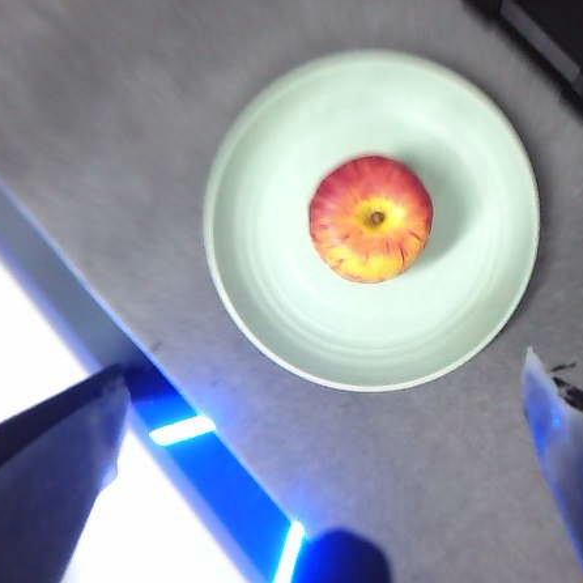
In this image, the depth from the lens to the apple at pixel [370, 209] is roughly 310 millimeters.
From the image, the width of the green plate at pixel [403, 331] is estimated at 199 millimeters.
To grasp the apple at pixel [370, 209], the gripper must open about 66 millimeters.
